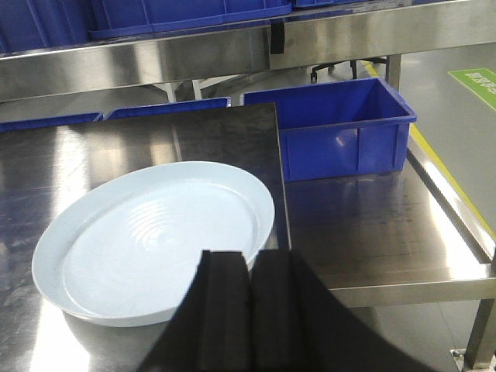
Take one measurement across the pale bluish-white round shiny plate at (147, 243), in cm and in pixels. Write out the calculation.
Real size ~ 17.9 cm
Edge pixels: (56, 305), (249, 174)
Size in pixels = sqrt((249 - 56)**2 + (305 - 174)**2) = 233 px
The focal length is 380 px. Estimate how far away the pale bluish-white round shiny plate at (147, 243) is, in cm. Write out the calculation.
Distance from the camera = focal length * real size / size in pixels = 380 * 17.9 / 233 = 29.2 cm
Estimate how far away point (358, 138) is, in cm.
105.9
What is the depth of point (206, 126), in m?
0.51
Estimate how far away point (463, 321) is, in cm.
107.8
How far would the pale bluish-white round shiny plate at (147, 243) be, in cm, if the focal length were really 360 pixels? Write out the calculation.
Distance from the camera = focal length * real size / size in pixels = 360 * 17.9 / 233 = 27.7 cm
